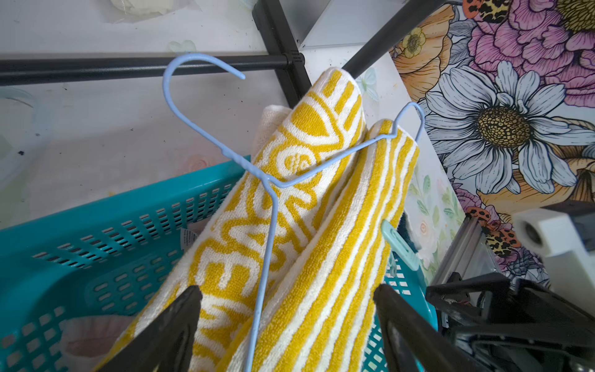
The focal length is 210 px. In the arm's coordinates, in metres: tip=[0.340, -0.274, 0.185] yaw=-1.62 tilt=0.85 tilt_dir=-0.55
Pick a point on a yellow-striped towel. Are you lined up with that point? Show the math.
Yellow-striped towel: at (331, 250)
Where the gripper would land if lowered vertically: (258, 281)
Offset right in the image: about 0.047 m
Offset up in the image: about 0.017 m
Image right, in the arm's axes = (cos(yaw), sin(yaw)) = (cos(-1.62), sin(-1.62)) = (-0.049, -0.999)
Image up, in the arm's axes = (-sin(yaw), cos(yaw)) = (0.999, -0.049)
Move = offset right * image right + offset up * image up = 0.047 * (-0.049, -0.999) + 0.017 * (0.999, -0.049) = (0.015, -0.048) m
Target = tip + move = (0.340, -0.274) + (0.015, -0.048) = (0.355, -0.322) m
Distance to move = sqrt(0.015^2 + (-0.048)^2) = 0.050 m
Lined up (within 0.02 m)? 0.050 >= 0.02, so no
